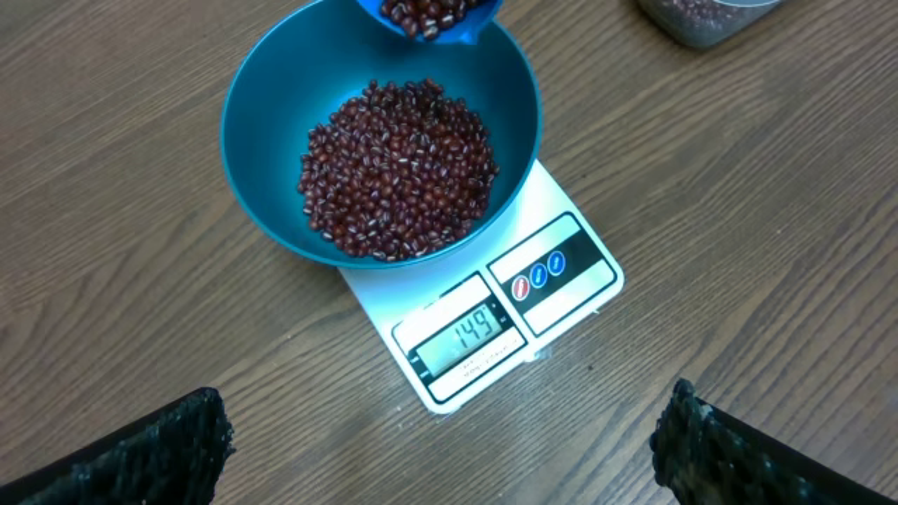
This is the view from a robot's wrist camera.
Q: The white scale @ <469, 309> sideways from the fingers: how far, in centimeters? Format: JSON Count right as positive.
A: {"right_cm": 1.2}
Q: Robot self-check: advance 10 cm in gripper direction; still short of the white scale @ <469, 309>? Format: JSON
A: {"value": true}
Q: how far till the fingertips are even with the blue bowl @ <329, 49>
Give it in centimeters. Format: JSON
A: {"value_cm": 23.9}
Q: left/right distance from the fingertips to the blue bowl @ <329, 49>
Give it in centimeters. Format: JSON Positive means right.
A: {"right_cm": -7.6}
